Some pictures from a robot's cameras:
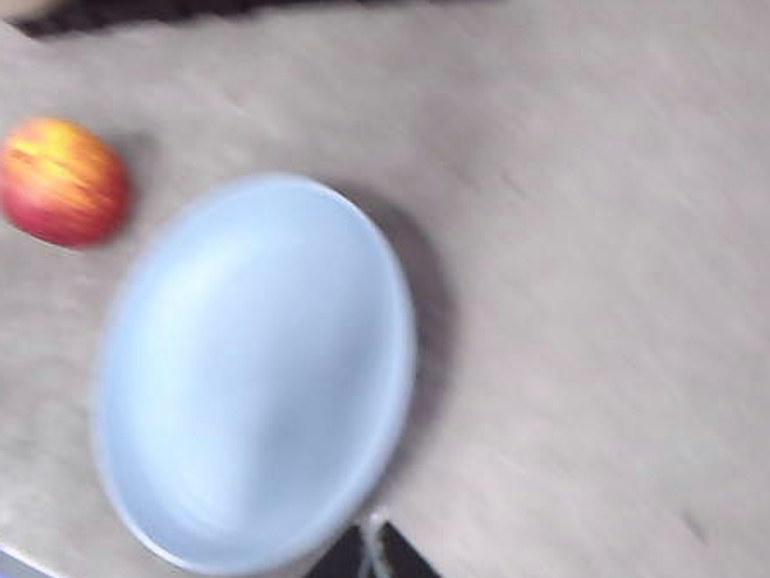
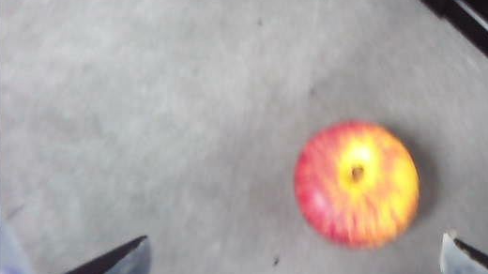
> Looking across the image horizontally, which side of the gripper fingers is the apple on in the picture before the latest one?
left
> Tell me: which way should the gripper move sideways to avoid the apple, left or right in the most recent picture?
left
